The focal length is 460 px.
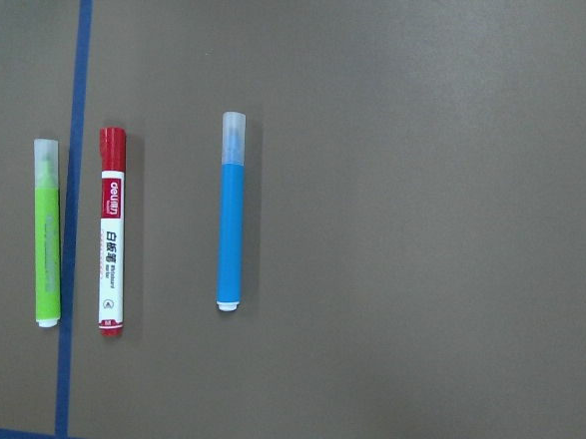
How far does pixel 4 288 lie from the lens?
34.2 cm

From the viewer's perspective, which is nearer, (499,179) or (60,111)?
(499,179)

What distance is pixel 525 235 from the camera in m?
0.294

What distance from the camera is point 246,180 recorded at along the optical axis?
320 millimetres

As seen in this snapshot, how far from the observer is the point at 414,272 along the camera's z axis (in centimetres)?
30.3

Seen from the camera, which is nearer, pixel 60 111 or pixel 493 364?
pixel 493 364

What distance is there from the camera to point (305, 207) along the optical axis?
1.030 feet

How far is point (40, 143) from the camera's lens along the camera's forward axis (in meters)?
0.329

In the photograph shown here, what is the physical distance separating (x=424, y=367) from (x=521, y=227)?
10.9 centimetres

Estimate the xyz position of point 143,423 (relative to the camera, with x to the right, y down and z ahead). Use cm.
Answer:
(-10.4, 14.3, 32.3)

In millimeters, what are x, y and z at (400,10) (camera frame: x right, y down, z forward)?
(73, -142, 310)

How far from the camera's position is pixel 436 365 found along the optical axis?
0.979ft

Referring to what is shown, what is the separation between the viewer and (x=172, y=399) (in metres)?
0.321

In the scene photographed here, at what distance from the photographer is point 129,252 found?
1.082 ft

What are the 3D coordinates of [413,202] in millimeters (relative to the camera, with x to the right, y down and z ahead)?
(80, -12, 304)

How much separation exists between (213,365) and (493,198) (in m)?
0.218

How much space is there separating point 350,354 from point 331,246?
0.237 ft

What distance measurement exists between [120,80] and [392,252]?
0.231 metres

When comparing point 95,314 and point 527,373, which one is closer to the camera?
point 527,373

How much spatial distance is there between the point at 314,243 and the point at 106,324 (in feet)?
0.500

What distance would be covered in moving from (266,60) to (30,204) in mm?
204
